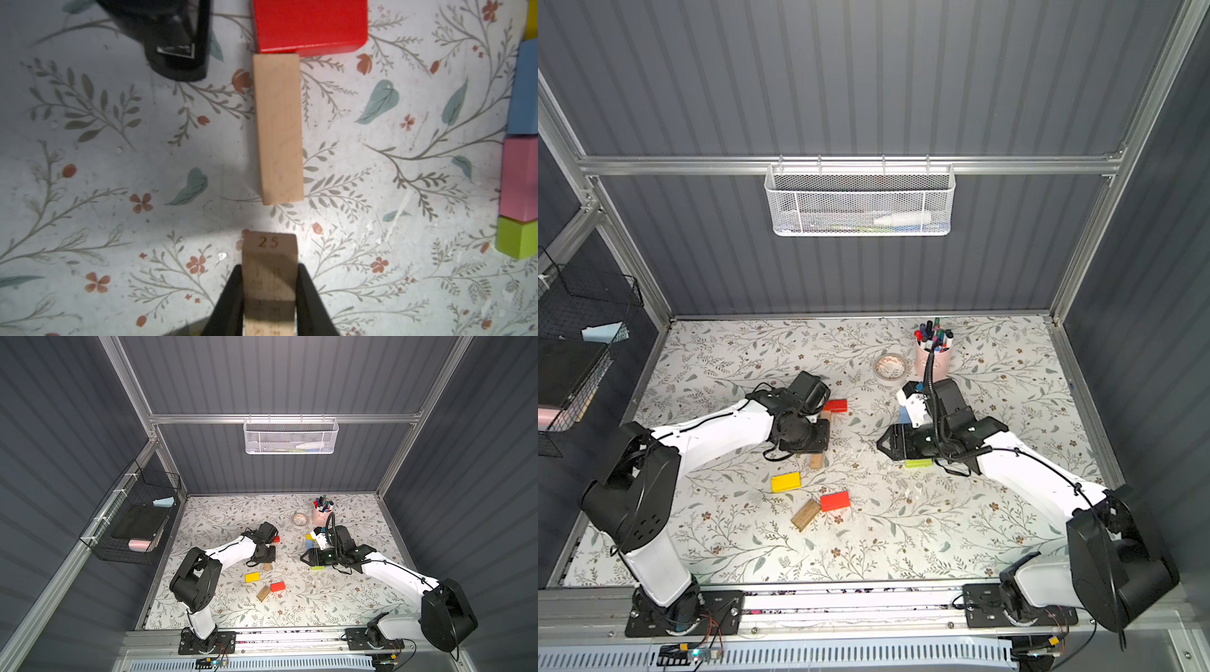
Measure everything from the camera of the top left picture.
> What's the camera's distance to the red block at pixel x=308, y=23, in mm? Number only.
94
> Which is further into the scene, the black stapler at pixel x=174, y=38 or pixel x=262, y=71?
pixel x=262, y=71
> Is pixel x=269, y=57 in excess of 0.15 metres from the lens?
No.
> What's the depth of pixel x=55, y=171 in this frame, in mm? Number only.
99
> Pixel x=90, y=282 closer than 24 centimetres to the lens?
Yes.
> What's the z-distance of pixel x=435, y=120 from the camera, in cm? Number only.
13
